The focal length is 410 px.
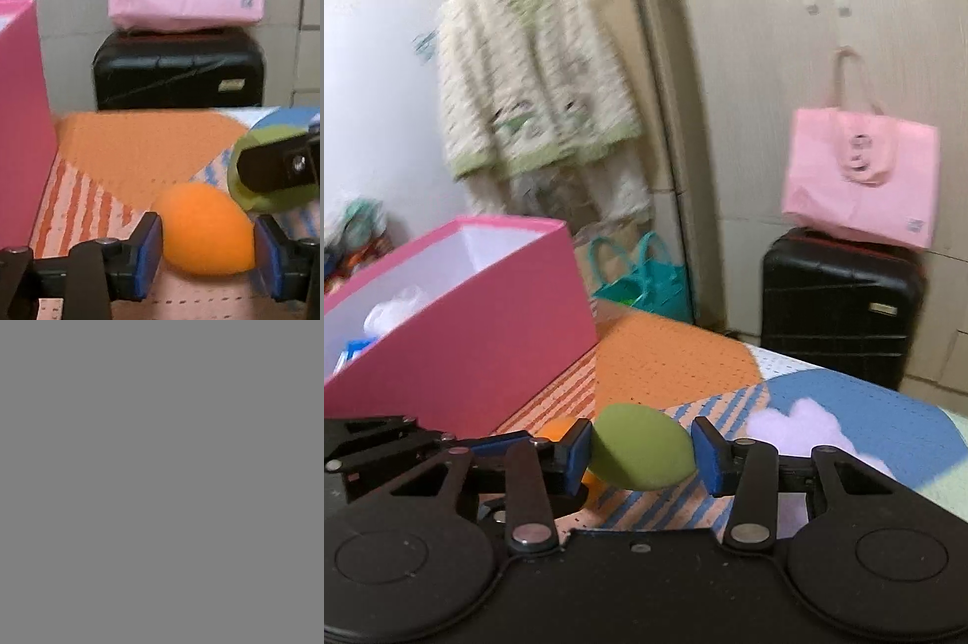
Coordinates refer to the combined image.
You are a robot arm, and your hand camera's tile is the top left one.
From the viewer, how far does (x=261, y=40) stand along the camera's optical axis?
99.4 centimetres

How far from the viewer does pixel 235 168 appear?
175 millimetres

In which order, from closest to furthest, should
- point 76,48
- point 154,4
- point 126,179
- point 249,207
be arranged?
point 249,207
point 126,179
point 154,4
point 76,48

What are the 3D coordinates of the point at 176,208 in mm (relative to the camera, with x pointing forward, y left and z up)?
(168, -7, -20)

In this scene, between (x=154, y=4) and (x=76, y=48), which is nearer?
(x=154, y=4)

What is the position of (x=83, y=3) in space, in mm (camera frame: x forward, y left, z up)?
(920, 190, 369)

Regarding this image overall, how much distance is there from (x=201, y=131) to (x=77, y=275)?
0.756 feet

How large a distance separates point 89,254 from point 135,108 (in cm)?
74.0

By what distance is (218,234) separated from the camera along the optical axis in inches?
6.36

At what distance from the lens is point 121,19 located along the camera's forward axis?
0.808m

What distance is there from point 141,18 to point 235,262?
0.722m

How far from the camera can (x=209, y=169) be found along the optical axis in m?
0.269

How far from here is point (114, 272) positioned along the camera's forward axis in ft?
0.340

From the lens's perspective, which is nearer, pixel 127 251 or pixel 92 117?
pixel 127 251

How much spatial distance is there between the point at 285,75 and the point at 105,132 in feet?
2.837

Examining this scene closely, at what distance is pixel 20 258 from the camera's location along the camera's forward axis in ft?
0.307

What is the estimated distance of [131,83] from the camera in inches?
31.60
